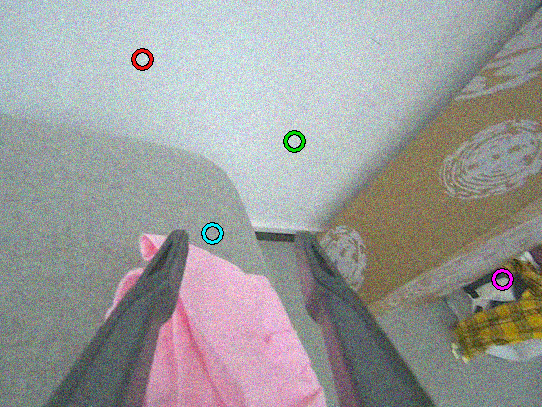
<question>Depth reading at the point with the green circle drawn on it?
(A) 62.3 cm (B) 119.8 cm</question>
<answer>(A)</answer>
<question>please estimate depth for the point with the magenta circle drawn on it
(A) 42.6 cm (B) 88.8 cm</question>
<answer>(B)</answer>
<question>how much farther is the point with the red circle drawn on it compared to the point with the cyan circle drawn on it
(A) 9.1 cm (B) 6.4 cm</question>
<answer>(B)</answer>
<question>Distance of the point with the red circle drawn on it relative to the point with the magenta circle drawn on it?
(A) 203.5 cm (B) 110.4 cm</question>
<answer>(B)</answer>
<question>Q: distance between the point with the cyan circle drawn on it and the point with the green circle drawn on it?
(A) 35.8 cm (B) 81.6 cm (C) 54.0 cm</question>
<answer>(A)</answer>
